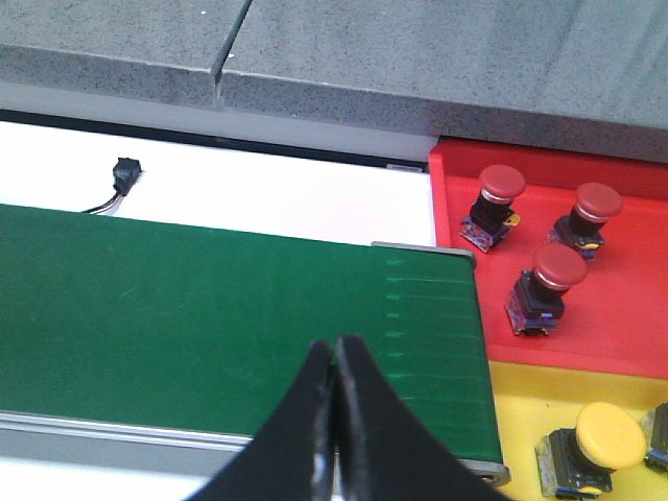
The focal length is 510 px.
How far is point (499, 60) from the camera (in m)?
0.534
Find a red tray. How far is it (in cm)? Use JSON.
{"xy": [625, 324], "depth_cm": 43.4}
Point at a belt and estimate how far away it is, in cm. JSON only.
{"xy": [209, 304], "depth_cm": 33.4}
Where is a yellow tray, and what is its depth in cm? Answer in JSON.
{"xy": [523, 403], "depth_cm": 38.1}
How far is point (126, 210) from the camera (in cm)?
47.7
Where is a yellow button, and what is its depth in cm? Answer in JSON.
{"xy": [598, 444], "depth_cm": 28.7}
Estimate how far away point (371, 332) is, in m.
0.332
